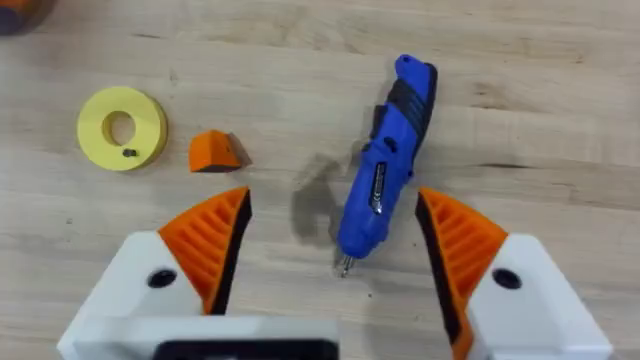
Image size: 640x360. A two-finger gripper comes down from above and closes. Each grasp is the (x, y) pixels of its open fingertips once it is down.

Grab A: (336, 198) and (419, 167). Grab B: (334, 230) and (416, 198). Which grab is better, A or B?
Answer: A

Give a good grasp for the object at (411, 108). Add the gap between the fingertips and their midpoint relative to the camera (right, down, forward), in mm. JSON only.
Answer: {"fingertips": [[350, 148], [421, 171]], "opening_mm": 76, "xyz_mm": [63, -15, 376]}

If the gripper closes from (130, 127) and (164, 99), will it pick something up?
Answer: Yes

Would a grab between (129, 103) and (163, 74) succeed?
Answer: No

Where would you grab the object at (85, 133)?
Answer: [[125, 128], [135, 80]]

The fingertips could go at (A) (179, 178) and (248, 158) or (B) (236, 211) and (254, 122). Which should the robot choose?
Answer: A

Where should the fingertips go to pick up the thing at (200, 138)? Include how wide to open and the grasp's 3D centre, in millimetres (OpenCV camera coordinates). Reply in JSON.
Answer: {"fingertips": [[179, 164], [237, 142]], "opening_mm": 59, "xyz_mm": [-107, -20, 337]}

